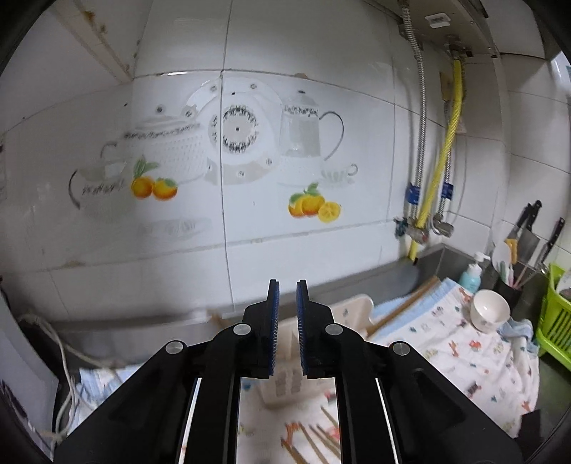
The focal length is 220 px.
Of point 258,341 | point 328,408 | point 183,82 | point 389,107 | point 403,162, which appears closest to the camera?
point 258,341

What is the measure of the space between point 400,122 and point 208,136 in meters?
0.370

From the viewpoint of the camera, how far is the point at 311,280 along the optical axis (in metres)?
0.401

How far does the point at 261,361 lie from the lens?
0.068 meters

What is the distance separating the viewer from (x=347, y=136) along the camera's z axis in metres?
0.334

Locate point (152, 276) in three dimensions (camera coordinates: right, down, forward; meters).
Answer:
(-0.200, 0.067, 0.277)

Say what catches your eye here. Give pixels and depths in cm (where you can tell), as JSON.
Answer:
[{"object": "soap bottle", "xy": [473, 273], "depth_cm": 43.6}, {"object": "white bowl", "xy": [489, 311]}, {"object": "knife holder", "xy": [507, 294]}, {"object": "green rack", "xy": [557, 321]}]

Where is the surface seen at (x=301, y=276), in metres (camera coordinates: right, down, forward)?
(0.024, 0.081, 0.388)

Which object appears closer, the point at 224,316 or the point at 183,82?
the point at 183,82

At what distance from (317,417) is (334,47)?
0.593 metres

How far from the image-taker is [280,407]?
26.1 centimetres

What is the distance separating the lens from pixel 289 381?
23.5cm

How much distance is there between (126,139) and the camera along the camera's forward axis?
0.673 feet

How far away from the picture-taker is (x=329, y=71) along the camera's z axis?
0.923ft

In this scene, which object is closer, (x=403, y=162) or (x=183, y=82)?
(x=183, y=82)

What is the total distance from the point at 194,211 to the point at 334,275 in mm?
285

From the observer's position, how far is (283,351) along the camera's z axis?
11.10 inches

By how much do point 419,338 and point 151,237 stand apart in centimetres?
54.2
